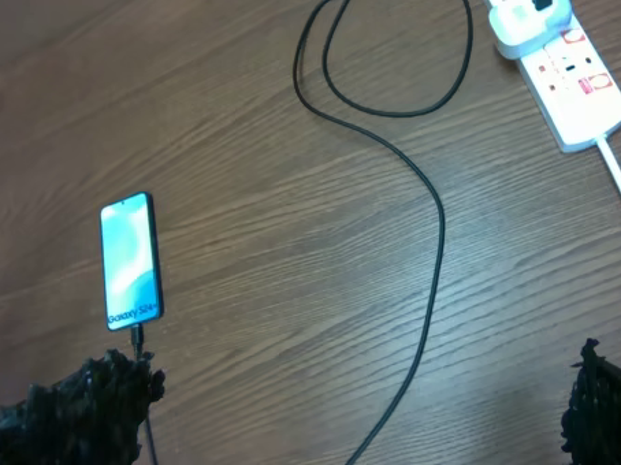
<question>What is the length of the phone at its widest or tallest, whichever is longer in mm?</question>
<answer>156 millimetres</answer>
<question>What's the z-distance of the phone from the camera in mm?</question>
<answer>528 millimetres</answer>
